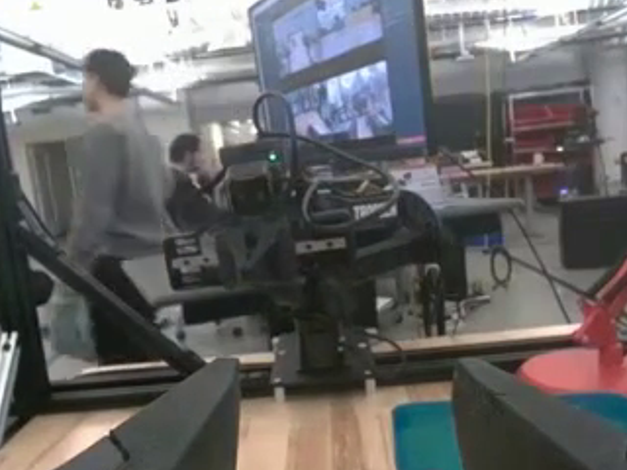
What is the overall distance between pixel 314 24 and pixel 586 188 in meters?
3.82

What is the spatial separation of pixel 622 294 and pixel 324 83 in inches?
32.13

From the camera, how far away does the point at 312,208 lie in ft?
2.15

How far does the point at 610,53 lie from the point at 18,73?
419.4cm

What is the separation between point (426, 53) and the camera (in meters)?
1.09

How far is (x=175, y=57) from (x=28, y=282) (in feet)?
13.49

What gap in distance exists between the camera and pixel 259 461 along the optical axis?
59.0 centimetres

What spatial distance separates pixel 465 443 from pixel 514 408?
0.02 metres

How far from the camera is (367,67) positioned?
3.952 ft

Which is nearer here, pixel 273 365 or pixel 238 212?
pixel 238 212

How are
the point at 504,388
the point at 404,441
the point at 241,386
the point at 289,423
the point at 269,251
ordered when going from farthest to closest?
1. the point at 241,386
2. the point at 289,423
3. the point at 269,251
4. the point at 404,441
5. the point at 504,388

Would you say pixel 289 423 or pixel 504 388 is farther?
pixel 289 423

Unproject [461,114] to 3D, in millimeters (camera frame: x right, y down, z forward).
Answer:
(1042, -849, 4609)

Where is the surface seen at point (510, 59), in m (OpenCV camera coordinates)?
(1.379, -1.229, 4.600)

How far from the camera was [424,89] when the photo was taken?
1.10 m

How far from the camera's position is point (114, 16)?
14.817 feet

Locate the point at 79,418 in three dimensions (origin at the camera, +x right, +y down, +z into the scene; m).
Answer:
(-0.284, 0.222, 0.744)

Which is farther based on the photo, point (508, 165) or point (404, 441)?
point (508, 165)

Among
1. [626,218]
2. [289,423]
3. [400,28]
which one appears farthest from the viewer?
[626,218]

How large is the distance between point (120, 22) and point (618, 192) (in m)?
3.73

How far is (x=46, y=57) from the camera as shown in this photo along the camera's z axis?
4520 millimetres

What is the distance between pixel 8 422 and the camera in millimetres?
728

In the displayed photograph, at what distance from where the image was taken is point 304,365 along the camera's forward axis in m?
0.77
